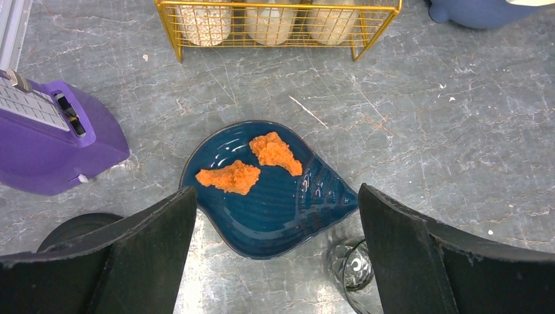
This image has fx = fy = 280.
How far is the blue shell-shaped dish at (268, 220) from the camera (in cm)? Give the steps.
Real span ≈ 16.4 cm
Opposite edges: (220, 131), (308, 239)
Span in pixels = √((308 − 220)² + (239 − 131)²) = 139 px
Depth = focal length × real span / span in pixels = 280 × 16.4 / 139 = 33.0 cm
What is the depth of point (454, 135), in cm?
42.0
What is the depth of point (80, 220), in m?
0.311
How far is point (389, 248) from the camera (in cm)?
10.8
